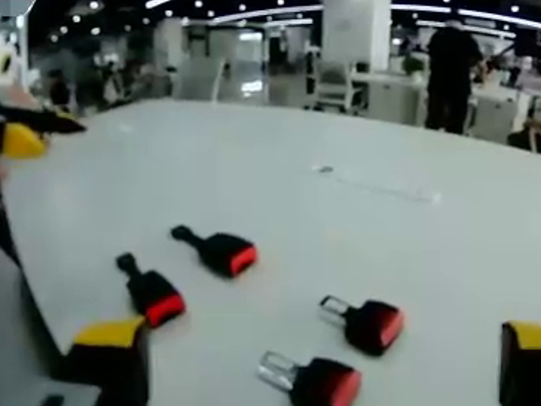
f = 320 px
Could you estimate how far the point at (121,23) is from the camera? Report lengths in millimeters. I'd estimate 4914 millimeters.
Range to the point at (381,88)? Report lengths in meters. 3.165 meters or so.
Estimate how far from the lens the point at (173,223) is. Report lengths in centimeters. Maybe 50.2 centimeters.
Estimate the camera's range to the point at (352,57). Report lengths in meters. Close to 4.685 meters.
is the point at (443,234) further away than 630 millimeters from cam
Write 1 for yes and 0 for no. 0
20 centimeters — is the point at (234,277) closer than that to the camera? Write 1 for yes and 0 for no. 0
